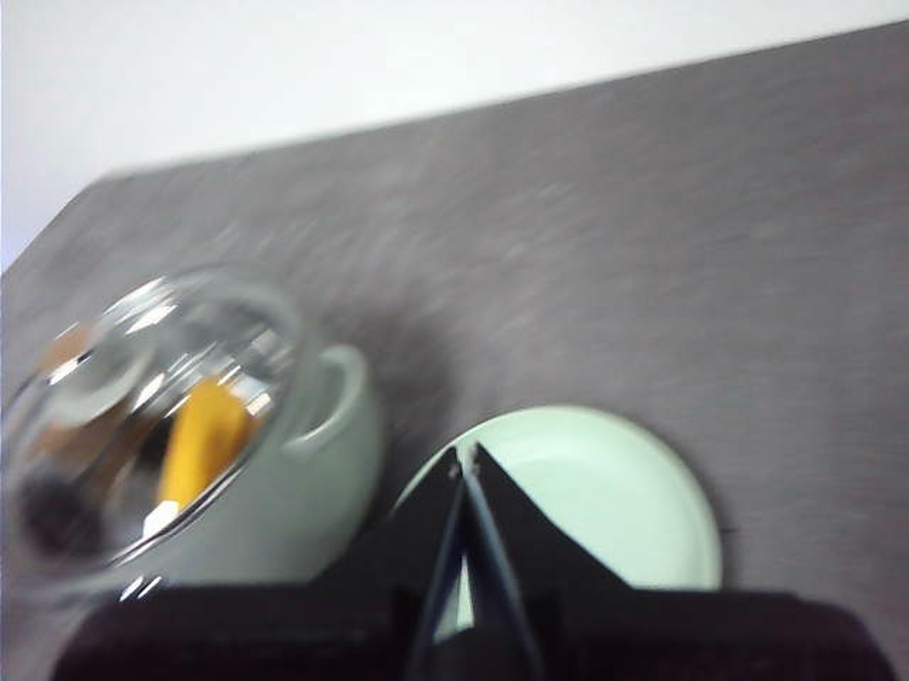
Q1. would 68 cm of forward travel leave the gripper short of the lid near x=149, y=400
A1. nope

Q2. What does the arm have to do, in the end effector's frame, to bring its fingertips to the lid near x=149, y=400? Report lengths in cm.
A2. 24.4 cm left / 15.3 cm down / 33.2 cm forward

